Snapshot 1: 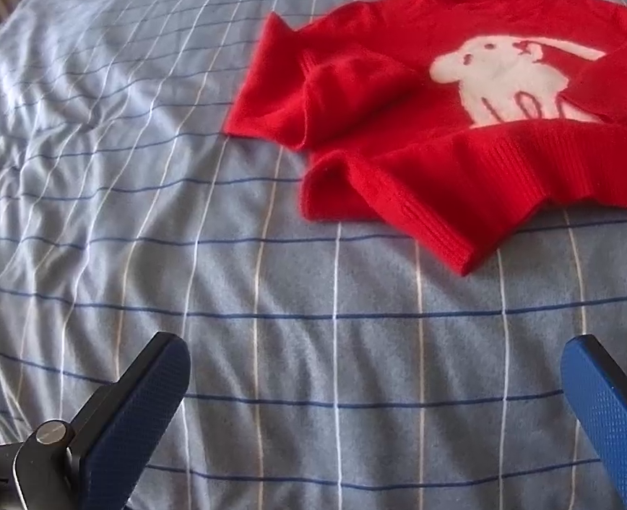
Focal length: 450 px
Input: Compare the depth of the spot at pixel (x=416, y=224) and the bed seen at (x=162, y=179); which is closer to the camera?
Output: the spot at pixel (x=416, y=224)
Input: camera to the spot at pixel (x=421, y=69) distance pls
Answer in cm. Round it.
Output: 35 centimetres
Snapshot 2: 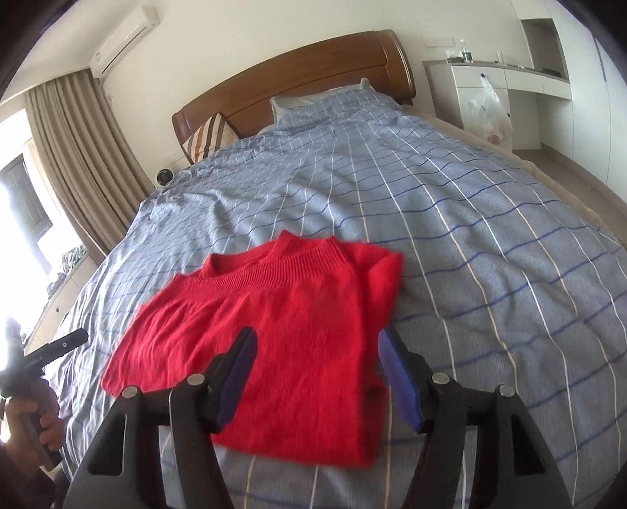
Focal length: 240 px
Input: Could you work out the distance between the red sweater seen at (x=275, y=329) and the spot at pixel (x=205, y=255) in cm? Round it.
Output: 28 centimetres
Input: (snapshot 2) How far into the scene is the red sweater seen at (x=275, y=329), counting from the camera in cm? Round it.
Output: 19 centimetres
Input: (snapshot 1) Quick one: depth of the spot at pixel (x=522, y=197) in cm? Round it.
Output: 24 centimetres
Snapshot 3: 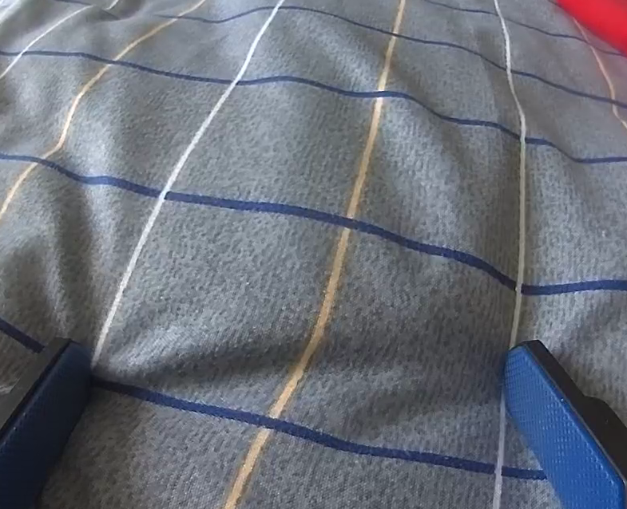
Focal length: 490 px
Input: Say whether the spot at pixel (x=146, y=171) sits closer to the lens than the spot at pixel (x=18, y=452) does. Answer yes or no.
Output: no
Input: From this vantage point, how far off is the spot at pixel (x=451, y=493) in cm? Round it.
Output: 7 centimetres
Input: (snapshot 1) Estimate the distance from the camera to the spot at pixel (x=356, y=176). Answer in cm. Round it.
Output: 26 centimetres
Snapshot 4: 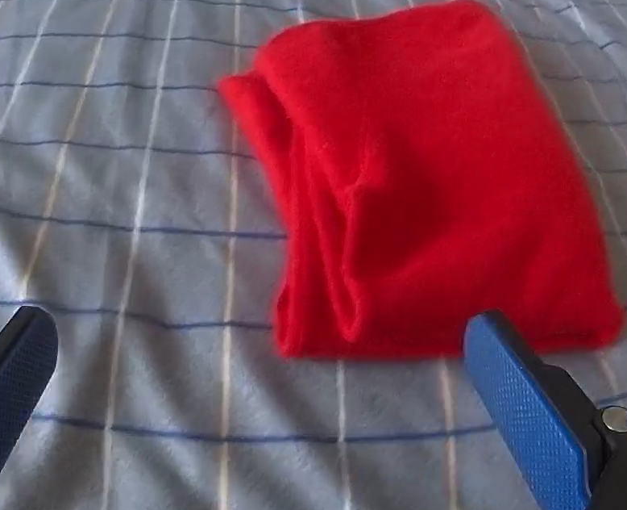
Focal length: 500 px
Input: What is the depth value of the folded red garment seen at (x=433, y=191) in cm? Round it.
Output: 23 centimetres
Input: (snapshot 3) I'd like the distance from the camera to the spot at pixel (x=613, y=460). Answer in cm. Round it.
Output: 6 centimetres
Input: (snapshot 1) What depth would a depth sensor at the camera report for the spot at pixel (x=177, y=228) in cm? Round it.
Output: 30 centimetres
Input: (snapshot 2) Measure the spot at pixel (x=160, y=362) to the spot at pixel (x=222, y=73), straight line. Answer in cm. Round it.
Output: 192 centimetres
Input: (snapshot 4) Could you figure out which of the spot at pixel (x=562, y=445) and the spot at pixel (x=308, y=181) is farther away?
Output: the spot at pixel (x=308, y=181)
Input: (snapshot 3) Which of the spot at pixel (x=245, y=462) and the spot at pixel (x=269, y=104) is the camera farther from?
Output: the spot at pixel (x=269, y=104)
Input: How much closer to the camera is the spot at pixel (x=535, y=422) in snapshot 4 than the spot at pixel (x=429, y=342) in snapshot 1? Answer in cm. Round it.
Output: 16 centimetres
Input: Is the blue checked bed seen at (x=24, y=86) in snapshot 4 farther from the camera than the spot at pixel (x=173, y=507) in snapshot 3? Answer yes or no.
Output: yes
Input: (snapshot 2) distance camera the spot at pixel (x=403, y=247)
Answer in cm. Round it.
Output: 24 centimetres
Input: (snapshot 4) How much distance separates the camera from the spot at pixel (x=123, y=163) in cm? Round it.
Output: 25 centimetres
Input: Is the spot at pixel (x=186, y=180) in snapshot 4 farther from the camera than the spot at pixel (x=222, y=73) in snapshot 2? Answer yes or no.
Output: no
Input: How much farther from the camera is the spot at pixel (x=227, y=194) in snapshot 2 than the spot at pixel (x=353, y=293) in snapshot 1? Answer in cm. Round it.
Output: 38 centimetres
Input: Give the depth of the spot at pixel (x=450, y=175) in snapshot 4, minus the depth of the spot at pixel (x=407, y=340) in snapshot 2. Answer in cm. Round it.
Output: 7 centimetres
